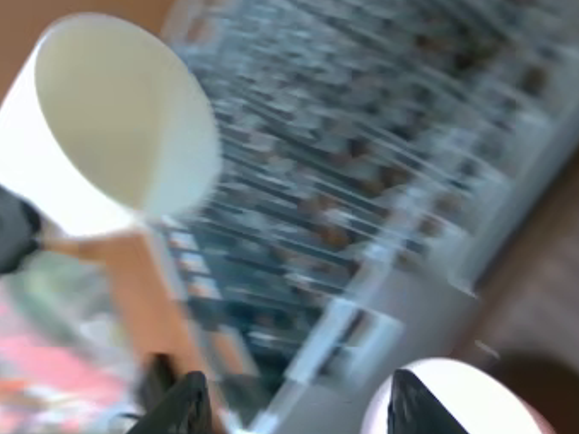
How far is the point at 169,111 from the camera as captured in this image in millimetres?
214

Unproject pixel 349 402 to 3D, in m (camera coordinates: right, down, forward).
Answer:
(0.040, 0.124, 0.371)

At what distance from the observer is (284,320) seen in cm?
49.5

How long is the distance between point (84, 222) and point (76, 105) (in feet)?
0.136

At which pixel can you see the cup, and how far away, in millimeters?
(101,125), 190 millimeters

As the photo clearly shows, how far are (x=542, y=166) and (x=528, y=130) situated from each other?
28 millimetres

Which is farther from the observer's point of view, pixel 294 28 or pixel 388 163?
pixel 294 28

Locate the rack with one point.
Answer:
(436, 113)

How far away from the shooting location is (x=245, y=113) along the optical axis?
646 mm

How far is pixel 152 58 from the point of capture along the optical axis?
0.214 m

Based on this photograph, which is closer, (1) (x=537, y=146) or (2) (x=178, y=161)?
(2) (x=178, y=161)

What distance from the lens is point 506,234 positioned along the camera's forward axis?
1.136 ft

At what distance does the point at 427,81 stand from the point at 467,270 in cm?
17.4

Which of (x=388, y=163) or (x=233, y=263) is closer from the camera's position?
(x=388, y=163)

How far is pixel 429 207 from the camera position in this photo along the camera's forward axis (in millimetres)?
310

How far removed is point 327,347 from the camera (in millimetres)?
338

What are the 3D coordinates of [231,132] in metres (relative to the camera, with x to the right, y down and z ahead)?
(-0.069, -0.101, 0.663)

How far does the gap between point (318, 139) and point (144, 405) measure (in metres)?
0.368

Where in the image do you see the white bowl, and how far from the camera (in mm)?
(502, 431), 284 mm

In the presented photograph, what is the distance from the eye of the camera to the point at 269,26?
653 mm
